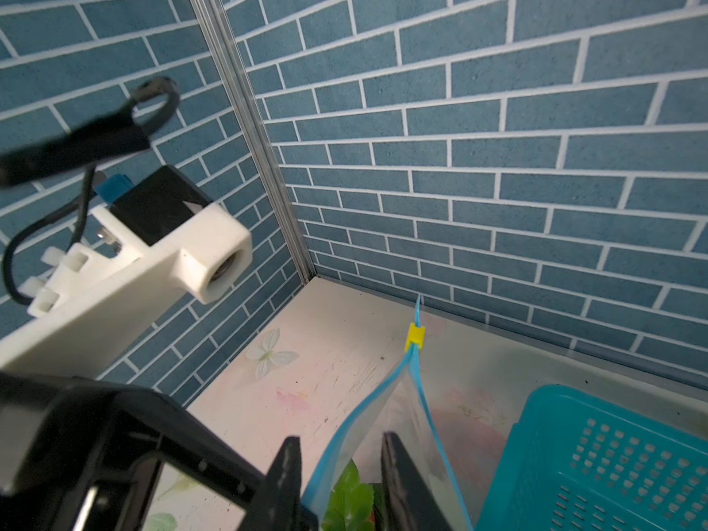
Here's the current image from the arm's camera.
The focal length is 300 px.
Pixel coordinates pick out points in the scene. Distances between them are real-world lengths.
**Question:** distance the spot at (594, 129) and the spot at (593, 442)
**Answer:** 30.1 centimetres.

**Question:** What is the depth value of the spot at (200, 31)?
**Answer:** 49.3 centimetres.

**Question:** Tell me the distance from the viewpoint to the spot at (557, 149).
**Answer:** 35.1 centimetres.

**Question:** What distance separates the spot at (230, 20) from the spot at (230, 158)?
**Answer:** 20.1 centimetres.

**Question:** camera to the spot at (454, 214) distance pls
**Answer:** 46.8 centimetres.

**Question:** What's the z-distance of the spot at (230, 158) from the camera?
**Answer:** 57.1 centimetres.

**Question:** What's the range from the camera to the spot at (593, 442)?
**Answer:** 31.6 centimetres.

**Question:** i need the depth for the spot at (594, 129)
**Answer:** 32.4 centimetres.

